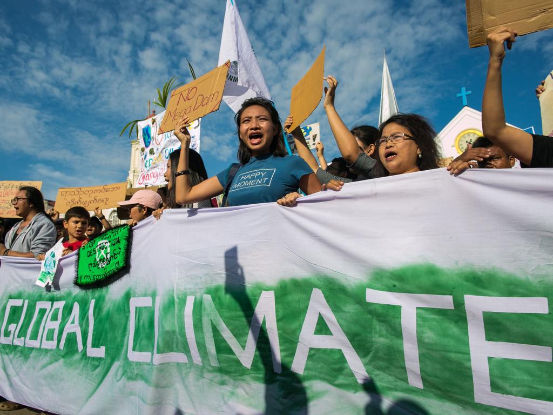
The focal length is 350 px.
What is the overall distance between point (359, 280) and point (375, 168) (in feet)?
2.49

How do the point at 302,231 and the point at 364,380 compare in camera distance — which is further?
the point at 302,231

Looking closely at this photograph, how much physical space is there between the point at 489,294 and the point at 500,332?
0.14 metres

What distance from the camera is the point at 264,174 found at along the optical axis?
2.21 m

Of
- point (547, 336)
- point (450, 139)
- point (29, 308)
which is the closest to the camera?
point (547, 336)

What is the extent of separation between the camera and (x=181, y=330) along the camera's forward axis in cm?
216

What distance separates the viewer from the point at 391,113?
11297 millimetres

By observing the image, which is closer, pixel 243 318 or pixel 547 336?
pixel 547 336

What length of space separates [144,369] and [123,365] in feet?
0.81

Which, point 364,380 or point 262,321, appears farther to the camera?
point 262,321

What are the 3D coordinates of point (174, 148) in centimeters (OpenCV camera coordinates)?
(-171, -99, 576)

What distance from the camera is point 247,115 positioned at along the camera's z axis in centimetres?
245

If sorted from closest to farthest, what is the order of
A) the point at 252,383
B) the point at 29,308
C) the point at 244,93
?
the point at 252,383 < the point at 29,308 < the point at 244,93

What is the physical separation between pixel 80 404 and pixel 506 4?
3586mm

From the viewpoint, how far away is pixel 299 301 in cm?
180

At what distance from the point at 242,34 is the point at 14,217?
538 cm

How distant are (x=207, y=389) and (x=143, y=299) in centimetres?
79

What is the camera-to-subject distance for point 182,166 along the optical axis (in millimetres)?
2445

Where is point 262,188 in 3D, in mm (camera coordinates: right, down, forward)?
(-86, -120, 2158)

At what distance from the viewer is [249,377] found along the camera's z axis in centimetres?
187

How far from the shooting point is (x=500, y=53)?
1.45 meters

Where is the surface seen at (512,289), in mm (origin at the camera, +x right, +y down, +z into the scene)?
(926, 321, 1354)

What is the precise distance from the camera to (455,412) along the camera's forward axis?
4.49 ft
